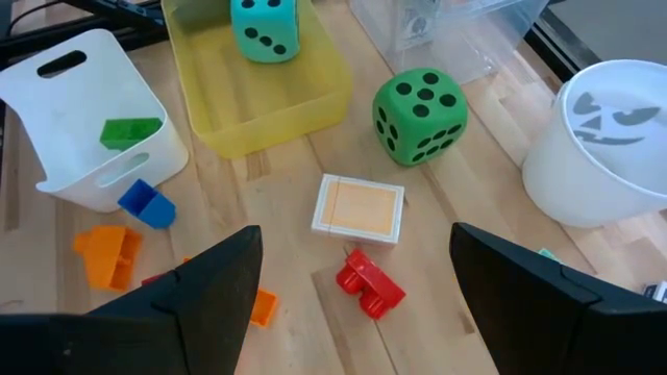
depth to the small red block at pixel (371, 283): 318 millimetres
required lateral move for the small red block at pixel (371, 283): right
end effector to the white-and-orange card pack at pixel (359, 208) axial: 236 millimetres
Image-frame vertical shift to point the gripper at the small red block at pixel (371, 283): down
